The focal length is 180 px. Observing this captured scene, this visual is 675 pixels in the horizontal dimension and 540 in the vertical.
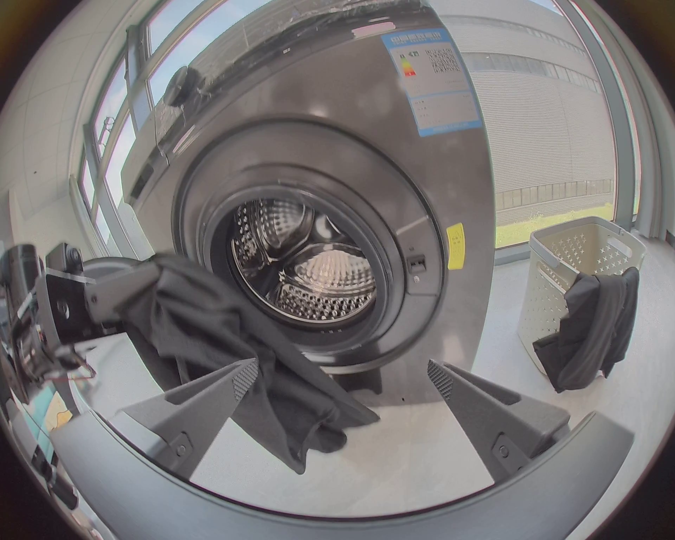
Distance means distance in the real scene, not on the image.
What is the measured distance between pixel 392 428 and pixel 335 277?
477mm

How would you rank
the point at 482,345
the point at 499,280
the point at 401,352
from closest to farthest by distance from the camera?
1. the point at 401,352
2. the point at 482,345
3. the point at 499,280

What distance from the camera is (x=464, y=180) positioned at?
0.472 ft

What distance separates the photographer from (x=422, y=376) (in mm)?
323

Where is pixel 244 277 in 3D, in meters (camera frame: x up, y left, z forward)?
(-0.018, 0.210, 0.384)

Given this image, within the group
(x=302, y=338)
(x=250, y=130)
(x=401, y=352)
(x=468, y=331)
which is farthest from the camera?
(x=302, y=338)

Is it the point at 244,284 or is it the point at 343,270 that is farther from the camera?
the point at 343,270

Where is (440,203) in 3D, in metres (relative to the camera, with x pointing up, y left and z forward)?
(0.066, -0.102, 0.161)

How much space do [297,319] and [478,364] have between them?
0.557 metres

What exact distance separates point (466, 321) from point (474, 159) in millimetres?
215

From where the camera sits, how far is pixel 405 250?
0.666ft

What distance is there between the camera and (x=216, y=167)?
0.614ft

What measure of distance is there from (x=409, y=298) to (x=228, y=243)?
1.069 feet

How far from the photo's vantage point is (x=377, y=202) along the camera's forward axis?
7.19 inches

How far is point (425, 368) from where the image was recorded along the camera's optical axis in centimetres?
30.6

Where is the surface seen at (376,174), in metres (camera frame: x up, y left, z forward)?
(0.093, -0.038, 0.165)

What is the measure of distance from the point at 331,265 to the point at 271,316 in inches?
9.87

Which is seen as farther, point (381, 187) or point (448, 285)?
point (448, 285)

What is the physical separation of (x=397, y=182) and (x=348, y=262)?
40.0cm

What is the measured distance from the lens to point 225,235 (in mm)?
288

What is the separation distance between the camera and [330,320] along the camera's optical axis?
0.397 m

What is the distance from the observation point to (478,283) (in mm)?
196

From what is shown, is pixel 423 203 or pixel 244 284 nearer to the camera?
pixel 423 203
